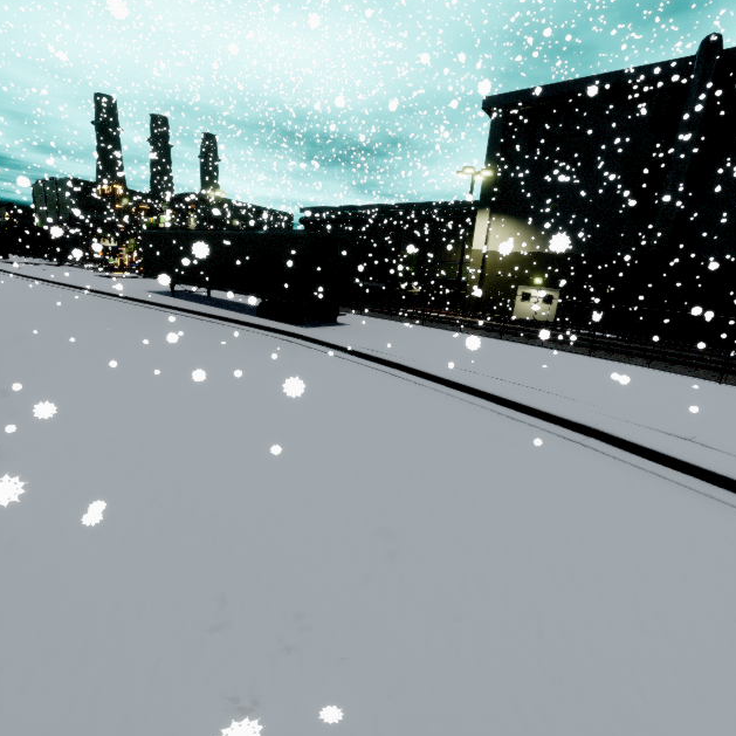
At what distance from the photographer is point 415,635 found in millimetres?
2759

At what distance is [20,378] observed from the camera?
24.2 ft

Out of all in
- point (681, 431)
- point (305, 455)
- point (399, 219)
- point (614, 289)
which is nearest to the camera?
point (305, 455)

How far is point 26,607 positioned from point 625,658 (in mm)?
4374

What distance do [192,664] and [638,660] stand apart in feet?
10.3

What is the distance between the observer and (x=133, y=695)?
2.24m

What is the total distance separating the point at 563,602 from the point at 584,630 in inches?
10.8

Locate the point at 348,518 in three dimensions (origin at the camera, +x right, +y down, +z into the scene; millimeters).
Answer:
(-211, 1615, 4011)

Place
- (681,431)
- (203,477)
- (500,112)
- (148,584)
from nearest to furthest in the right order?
1. (148,584)
2. (203,477)
3. (681,431)
4. (500,112)

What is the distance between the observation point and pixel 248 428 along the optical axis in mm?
6002

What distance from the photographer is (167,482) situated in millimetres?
4382

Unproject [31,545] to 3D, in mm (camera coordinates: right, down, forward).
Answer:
(-2950, 1557, 3288)

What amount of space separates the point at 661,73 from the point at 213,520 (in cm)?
3192

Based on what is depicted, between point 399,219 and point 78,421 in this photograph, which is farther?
point 399,219

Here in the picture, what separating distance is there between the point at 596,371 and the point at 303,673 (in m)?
11.8

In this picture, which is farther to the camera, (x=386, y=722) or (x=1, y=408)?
(x=1, y=408)

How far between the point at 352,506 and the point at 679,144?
28221 millimetres

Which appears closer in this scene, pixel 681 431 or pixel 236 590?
pixel 236 590

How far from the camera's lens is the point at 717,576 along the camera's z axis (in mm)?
3638

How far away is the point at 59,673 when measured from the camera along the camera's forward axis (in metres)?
2.32

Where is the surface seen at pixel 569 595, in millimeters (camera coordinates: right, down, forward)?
(1757, 1979, 3266)

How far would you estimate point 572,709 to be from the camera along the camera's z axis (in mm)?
2378

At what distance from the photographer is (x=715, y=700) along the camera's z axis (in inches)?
98.3
